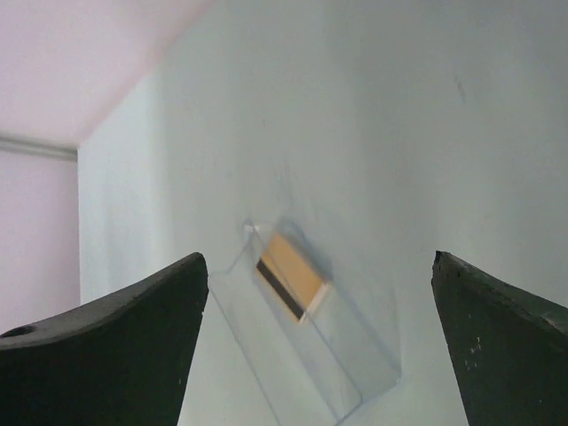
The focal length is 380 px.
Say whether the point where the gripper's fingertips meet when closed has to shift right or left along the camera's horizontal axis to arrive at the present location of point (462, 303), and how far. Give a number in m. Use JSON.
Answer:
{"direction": "right", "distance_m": 0.041}

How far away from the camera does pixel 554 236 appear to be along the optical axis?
0.243 meters

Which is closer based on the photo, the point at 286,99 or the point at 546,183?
the point at 546,183

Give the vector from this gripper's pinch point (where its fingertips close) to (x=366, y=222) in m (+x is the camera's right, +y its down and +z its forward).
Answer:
(0.064, -0.009, 0.206)

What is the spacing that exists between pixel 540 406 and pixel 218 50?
57.4 centimetres

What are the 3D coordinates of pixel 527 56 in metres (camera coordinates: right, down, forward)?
(0.180, -0.116, 0.264)

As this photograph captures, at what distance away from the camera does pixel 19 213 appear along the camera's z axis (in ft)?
2.902

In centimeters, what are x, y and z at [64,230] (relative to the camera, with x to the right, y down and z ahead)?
(-50.8, 4.0, 93.6)

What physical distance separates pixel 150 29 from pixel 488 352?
678 millimetres

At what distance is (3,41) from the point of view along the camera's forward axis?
0.621 metres

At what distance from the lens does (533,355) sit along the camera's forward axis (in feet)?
0.242

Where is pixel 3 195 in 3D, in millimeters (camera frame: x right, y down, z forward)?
(-599, -37, 876)

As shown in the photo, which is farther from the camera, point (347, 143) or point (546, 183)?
point (347, 143)

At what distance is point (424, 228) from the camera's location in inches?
12.26

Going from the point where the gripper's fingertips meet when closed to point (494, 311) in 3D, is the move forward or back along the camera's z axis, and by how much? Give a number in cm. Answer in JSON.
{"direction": "back", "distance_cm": 5.8}

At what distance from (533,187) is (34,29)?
27.59 inches

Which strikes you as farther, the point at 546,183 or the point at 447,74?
the point at 447,74

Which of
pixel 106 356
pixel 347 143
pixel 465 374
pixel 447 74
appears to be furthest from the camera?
pixel 347 143

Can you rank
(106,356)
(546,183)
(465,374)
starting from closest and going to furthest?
1. (106,356)
2. (465,374)
3. (546,183)

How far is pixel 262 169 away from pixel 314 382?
0.808ft

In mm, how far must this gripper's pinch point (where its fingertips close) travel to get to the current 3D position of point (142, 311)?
71

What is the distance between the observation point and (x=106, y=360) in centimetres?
8.2

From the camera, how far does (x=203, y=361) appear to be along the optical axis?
20.66 inches

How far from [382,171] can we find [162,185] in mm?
410

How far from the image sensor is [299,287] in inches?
15.05

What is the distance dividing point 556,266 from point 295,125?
291mm

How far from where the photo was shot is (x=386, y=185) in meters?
0.342
